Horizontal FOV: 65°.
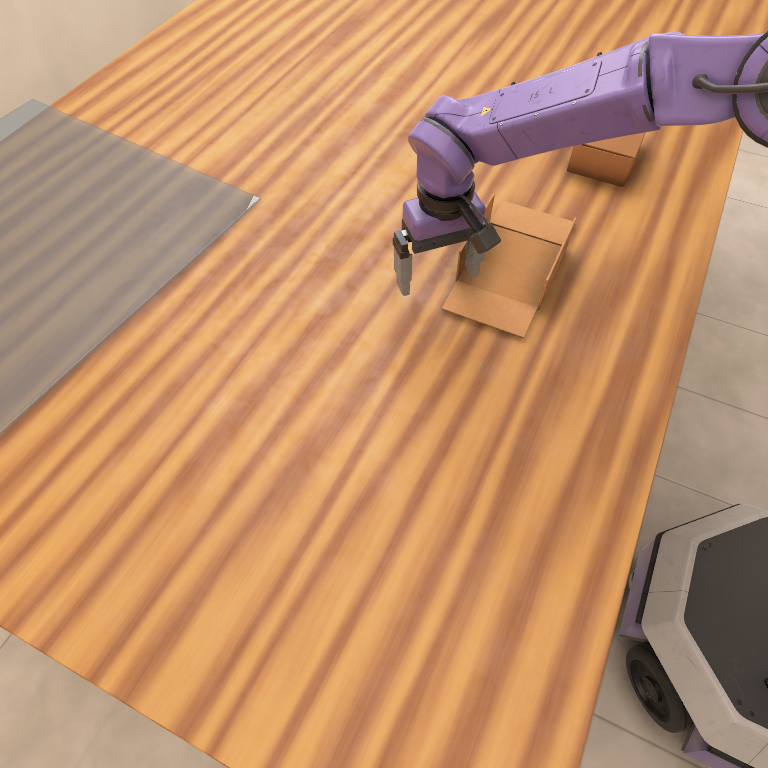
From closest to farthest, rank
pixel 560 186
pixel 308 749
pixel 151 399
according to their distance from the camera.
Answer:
pixel 308 749
pixel 151 399
pixel 560 186

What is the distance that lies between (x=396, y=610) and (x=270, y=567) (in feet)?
0.478

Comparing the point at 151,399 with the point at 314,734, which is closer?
the point at 314,734

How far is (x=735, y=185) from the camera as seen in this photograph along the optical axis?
2.174 meters

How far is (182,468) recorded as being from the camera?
2.401 ft

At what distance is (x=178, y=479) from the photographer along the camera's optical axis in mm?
724

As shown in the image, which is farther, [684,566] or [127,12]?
[127,12]

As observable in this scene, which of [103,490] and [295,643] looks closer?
[295,643]

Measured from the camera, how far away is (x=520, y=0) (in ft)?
4.569

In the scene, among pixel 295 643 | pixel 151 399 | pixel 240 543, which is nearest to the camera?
pixel 295 643

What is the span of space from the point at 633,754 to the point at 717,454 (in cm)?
76.5

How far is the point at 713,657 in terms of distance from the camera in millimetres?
1070

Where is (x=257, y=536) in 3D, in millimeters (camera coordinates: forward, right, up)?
(684, -144, -173)

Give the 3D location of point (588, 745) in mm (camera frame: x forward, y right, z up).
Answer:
(1211, 411, -727)

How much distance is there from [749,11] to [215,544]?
159.0 cm

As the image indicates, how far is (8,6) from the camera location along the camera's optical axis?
1.911 m

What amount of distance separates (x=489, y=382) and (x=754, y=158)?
2101 mm

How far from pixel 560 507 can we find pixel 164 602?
45.3 cm

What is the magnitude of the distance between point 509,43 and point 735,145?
0.513m

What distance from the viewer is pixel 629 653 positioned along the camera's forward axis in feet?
4.041

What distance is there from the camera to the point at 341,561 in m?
0.667

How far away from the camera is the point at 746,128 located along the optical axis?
0.466 meters

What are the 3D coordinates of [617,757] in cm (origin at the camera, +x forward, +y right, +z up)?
(119.9, 46.5, -74.4)
